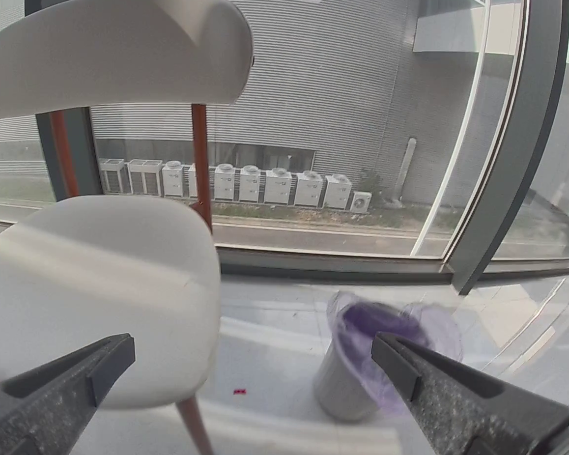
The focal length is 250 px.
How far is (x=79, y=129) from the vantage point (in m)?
0.56

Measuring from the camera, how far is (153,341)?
0.691ft

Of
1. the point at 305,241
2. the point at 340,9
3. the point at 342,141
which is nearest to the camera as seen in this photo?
the point at 340,9

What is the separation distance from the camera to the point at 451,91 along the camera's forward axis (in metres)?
0.67

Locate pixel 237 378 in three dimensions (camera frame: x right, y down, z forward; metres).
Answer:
(-0.108, 0.377, 0.578)

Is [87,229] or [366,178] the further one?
[366,178]

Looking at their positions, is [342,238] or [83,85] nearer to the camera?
[83,85]

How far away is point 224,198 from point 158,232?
0.47 m

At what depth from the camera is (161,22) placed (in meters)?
0.24

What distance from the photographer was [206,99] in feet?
1.05

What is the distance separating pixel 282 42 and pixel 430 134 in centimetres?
53.4

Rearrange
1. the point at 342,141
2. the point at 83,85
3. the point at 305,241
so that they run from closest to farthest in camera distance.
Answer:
the point at 83,85
the point at 342,141
the point at 305,241

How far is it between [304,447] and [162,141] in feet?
2.82

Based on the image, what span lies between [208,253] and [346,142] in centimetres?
56.6

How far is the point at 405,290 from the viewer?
0.96 m

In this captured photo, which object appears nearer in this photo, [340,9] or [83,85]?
[83,85]

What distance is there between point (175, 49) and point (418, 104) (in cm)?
69.9

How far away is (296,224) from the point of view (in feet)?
2.89

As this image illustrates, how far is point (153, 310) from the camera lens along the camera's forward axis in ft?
0.78

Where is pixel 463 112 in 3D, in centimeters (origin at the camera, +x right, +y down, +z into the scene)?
(59.5, -35.9, 71.0)

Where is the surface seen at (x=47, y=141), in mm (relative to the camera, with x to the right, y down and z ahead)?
(-585, -215, 448)

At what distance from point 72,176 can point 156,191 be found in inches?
13.16

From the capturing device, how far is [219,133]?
66.7 centimetres
